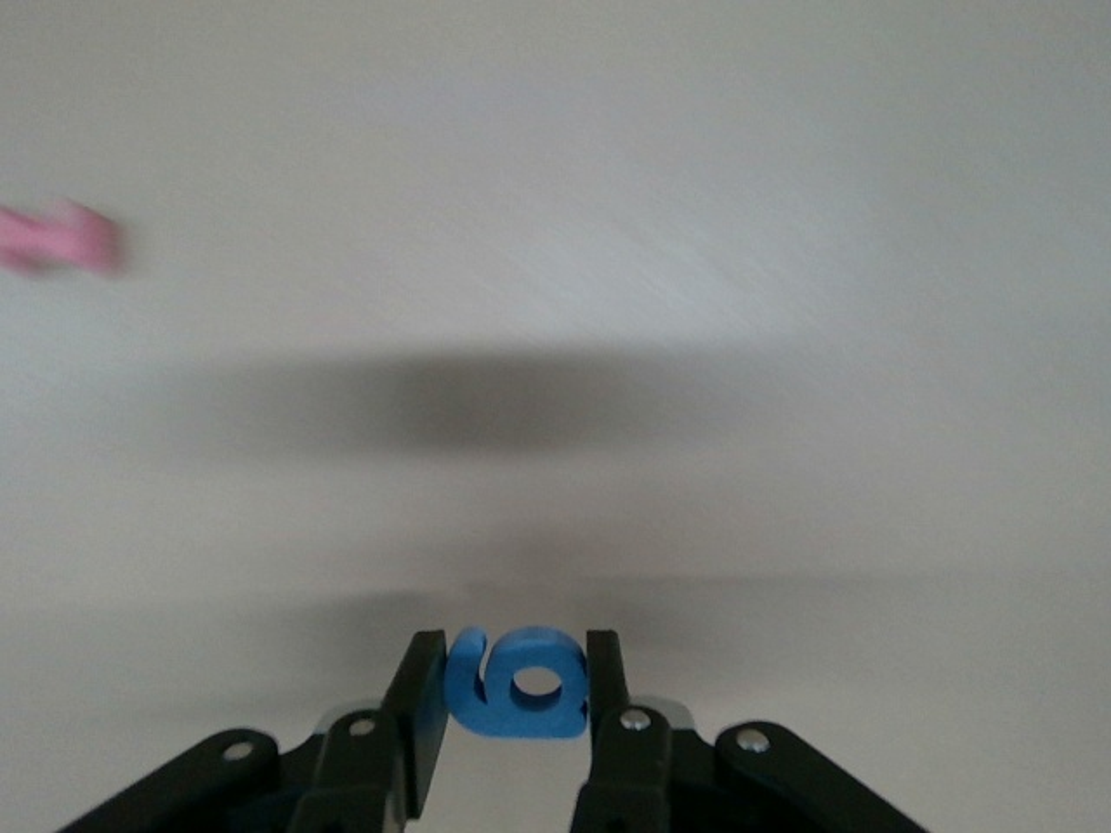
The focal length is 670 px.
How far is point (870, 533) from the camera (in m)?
0.19
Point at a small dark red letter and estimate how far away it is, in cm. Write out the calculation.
Position in the image: (56, 238)
Opposite edges: (63, 265), (64, 203)
Size in pixels = sqrt((64 - 63)^2 + (265 - 203)^2) = 62 px
Actual size: about 1.7 cm
Distance from the camera = focal length * actual size / size in pixels = 670 * 1.7 / 62 = 18.4 cm
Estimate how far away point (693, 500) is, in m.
0.19
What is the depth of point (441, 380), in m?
0.18
